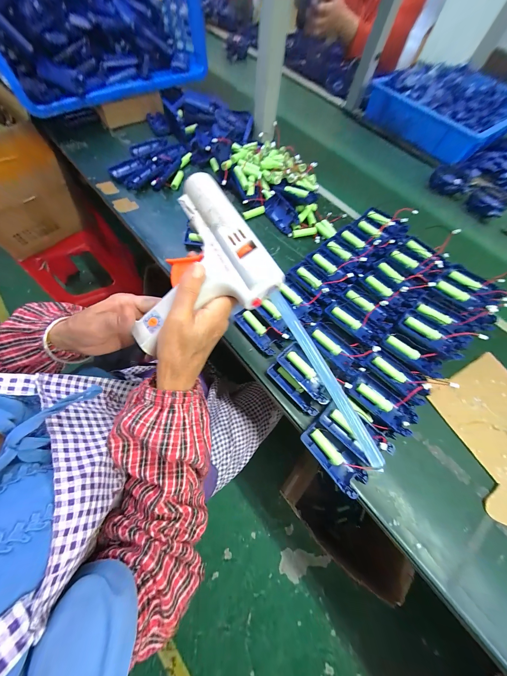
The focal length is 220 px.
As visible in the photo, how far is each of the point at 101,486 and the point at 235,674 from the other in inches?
40.78

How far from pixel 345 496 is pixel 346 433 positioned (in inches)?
30.00

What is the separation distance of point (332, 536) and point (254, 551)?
0.296 m

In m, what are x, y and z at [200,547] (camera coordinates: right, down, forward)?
(-0.197, 0.775, 0.822)

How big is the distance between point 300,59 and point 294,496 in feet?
5.157

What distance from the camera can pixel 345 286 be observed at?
1.273 ft

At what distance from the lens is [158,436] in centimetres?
19.9

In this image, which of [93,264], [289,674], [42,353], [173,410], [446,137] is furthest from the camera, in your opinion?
[93,264]

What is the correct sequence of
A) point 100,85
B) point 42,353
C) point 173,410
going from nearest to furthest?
point 173,410
point 42,353
point 100,85

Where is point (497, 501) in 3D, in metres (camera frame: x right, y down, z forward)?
(0.324, 0.218, 0.296)

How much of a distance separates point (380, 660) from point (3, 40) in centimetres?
192.5

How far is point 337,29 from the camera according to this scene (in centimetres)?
69.4

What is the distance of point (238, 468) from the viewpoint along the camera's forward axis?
1.566 ft

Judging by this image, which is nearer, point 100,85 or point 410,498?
point 410,498

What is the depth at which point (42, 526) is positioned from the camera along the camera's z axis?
0.149 metres

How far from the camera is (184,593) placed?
8.09 inches

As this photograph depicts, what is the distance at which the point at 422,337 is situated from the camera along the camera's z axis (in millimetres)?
344

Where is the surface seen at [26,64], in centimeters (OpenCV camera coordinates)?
(-48.0, -57.9, 46.9)

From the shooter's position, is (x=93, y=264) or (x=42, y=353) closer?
(x=42, y=353)

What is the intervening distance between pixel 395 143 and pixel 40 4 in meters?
0.831

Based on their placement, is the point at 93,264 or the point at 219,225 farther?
the point at 93,264

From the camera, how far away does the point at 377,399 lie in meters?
0.317

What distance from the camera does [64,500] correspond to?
167 millimetres
